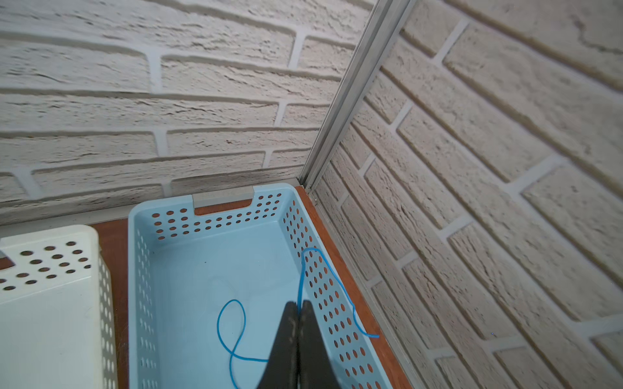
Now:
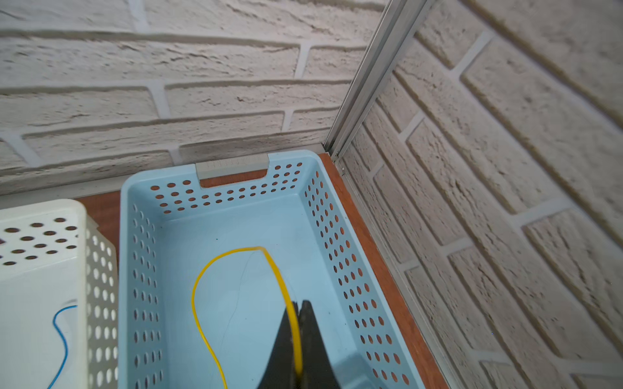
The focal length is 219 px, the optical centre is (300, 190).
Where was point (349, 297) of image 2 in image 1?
[324, 307]
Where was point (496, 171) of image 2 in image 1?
[426, 198]
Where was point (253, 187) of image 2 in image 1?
[239, 214]
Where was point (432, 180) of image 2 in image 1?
[385, 206]
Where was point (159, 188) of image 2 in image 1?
[159, 215]
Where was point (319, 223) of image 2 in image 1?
[296, 244]
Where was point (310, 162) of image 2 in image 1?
[287, 193]
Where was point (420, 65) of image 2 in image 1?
[369, 120]
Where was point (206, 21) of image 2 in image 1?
[208, 86]
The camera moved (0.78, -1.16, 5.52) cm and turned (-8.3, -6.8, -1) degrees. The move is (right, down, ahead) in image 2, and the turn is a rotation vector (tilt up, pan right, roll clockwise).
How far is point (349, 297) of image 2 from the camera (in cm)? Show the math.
Same point in image 1: (324, 307)
Lens distortion: small, but non-square pixels can throw off triangulation
Depth by eye: about 26.0 cm
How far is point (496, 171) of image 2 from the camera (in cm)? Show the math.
Same point in image 1: (426, 198)
Lens distortion: small
Without the rotation = (426, 198) rotated by (8.3, 6.8, 1) degrees = (464, 168)
Shift in x = 464 - 496 = -32 px
Pixels from centre = 464 - 300 = 164 px
Depth = (focal length * move right - pixels from centre * move ahead) / shift = (219 * 0.78 - 164 * 5.52) / (-32) = (170.82 - 905.28) / (-32) = -734.46 / (-32) = 23.0 cm
